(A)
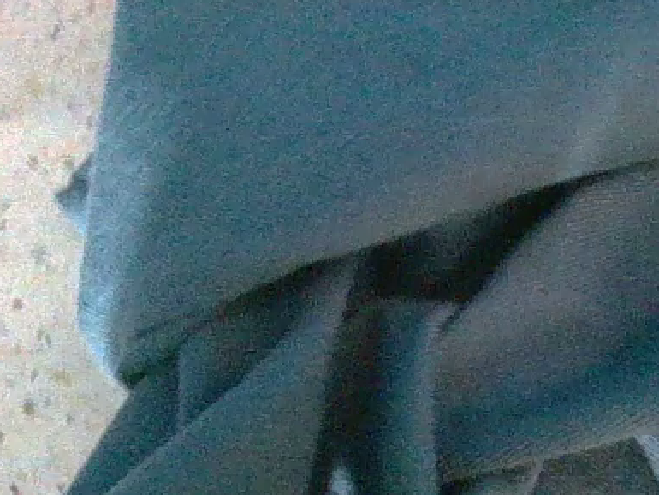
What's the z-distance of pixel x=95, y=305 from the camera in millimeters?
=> around 99 mm
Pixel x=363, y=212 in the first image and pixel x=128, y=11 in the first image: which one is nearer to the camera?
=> pixel x=363, y=212 in the first image
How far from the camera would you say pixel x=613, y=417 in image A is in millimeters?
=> around 77 mm
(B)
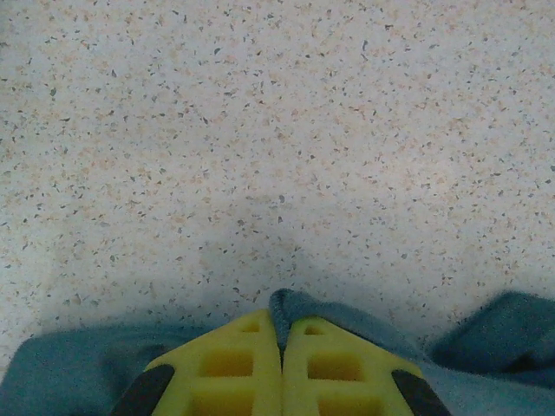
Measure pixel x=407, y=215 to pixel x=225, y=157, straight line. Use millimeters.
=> around 110 mm
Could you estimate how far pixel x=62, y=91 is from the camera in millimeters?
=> around 183 mm
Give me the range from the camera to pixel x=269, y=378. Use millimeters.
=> around 63 mm
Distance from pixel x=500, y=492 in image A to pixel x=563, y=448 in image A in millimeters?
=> around 10 mm
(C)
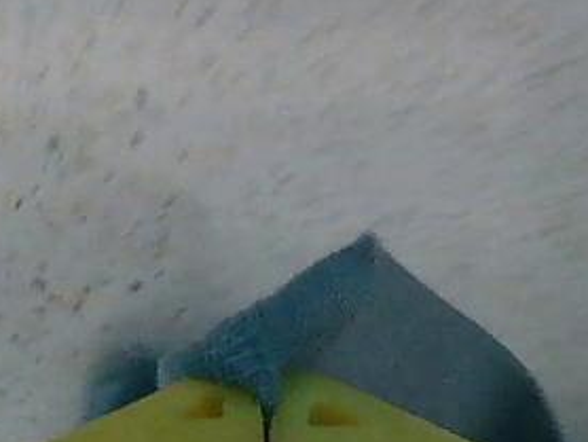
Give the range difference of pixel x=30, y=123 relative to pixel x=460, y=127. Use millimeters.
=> around -36 mm
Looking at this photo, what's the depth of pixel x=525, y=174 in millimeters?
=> around 260 mm
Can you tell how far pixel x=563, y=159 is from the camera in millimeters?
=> around 264 mm
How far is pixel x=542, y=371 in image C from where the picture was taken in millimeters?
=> around 266 mm
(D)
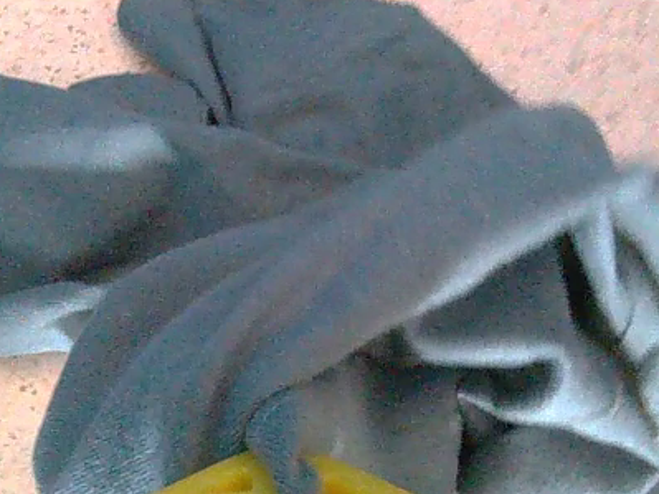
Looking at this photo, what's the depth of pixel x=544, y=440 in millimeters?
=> around 173 mm
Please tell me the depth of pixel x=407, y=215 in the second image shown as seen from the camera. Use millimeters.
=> around 198 mm
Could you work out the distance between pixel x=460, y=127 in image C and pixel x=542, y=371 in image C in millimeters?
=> around 80 mm
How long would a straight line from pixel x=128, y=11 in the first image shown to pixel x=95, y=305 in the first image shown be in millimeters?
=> around 44 mm
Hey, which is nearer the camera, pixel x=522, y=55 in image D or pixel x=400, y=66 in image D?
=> pixel x=400, y=66 in image D
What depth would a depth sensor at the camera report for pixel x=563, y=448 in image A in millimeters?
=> around 78 mm
